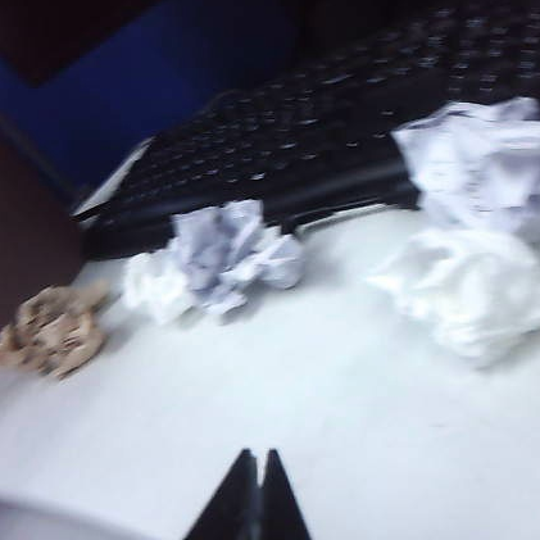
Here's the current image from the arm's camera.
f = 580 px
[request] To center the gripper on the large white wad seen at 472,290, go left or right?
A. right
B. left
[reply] A.
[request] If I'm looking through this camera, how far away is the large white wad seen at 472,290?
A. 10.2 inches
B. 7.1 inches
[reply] B.
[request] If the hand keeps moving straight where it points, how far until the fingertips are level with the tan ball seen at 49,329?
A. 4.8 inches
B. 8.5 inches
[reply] B.
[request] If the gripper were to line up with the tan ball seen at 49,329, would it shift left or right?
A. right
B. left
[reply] B.
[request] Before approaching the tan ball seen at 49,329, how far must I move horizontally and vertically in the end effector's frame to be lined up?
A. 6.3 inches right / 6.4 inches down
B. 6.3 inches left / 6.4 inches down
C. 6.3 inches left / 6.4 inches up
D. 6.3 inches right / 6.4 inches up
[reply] B.
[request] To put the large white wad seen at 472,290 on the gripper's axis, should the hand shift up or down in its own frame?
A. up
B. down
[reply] B.
